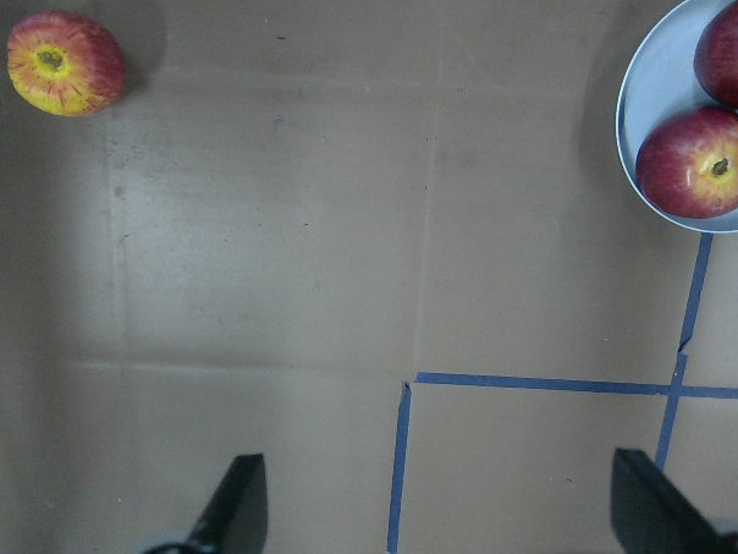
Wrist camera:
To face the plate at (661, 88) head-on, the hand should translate 0.188 metres to the right and 0.160 metres up.
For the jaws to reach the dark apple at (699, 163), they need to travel 0.192 metres to the right, 0.101 metres up and 0.234 metres forward.
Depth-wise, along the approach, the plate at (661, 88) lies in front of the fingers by 0.287 metres.
